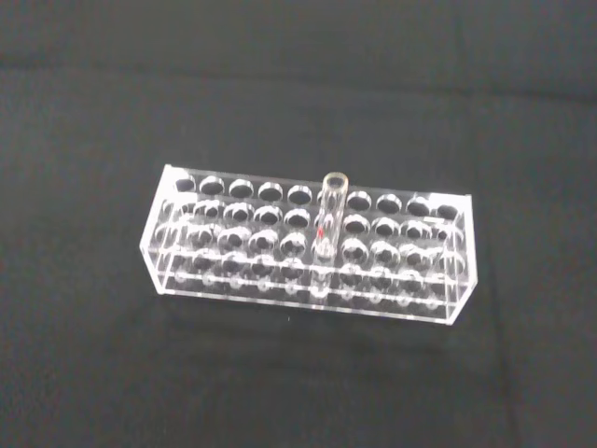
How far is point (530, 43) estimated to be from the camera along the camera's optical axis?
0.687 m

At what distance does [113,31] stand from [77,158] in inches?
7.68

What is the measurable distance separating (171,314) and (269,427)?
123mm

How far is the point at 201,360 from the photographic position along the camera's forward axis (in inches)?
17.72

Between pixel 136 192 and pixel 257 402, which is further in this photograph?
pixel 136 192

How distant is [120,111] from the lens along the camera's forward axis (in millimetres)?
599

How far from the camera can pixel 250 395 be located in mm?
436

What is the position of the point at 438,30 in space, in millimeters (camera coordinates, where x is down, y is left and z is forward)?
(-236, -166, 695)

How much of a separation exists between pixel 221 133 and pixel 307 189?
0.160 m

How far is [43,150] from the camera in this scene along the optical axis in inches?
22.22

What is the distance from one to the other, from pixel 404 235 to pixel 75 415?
291 millimetres

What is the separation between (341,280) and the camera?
468 mm

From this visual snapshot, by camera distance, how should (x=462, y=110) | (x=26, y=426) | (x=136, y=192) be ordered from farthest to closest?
(x=462, y=110), (x=136, y=192), (x=26, y=426)

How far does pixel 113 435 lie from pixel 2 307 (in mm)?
147

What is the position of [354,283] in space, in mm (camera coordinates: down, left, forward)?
(48, -44, 471)

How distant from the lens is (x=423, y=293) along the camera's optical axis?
470mm

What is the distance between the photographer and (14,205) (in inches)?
20.71

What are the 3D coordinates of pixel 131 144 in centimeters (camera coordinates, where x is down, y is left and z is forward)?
(-8.1, 17.0, 57.3)

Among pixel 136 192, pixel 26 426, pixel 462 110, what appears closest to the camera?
pixel 26 426

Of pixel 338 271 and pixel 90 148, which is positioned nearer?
pixel 338 271

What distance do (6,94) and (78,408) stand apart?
0.358 m

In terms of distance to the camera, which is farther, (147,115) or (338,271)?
(147,115)

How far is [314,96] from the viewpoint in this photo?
2.041ft
